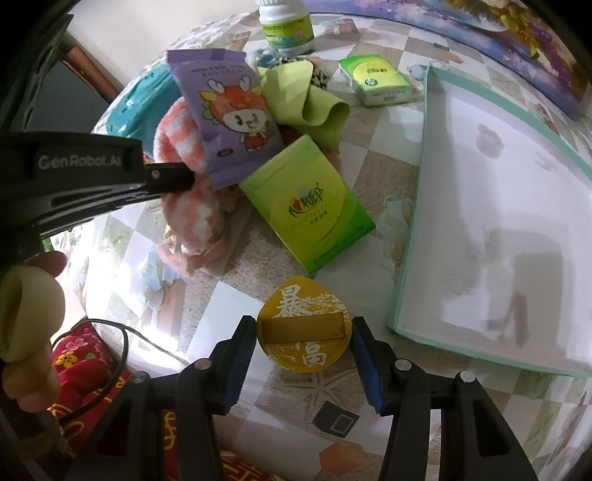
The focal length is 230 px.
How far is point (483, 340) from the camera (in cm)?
11.0
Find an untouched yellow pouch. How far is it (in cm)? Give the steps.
Location: (299, 192)
Edge pixels: (272, 158), (342, 250)
Apparent span = √((342 − 272)² + (250 − 158)²) = 116 px
Real span ≈ 6.2 cm
Depth = focal length × real span ÷ apparent span = 230 × 6.2 ÷ 116 = 12.3 cm
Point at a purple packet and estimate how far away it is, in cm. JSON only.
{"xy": [221, 89], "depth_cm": 9.8}
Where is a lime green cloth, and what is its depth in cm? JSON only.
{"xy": [300, 106], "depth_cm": 10.4}
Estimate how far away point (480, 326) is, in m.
0.112
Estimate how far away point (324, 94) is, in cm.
10.0
